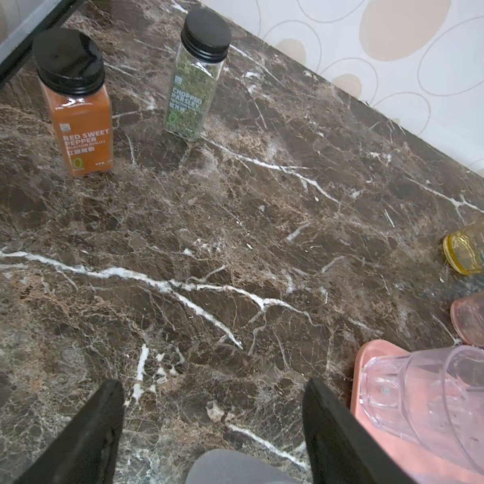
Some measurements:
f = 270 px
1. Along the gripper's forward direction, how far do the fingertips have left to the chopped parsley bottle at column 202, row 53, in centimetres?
20.9 centimetres
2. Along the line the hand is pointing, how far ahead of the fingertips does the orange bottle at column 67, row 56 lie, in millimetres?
149 millimetres
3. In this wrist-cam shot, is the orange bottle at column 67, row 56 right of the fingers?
no
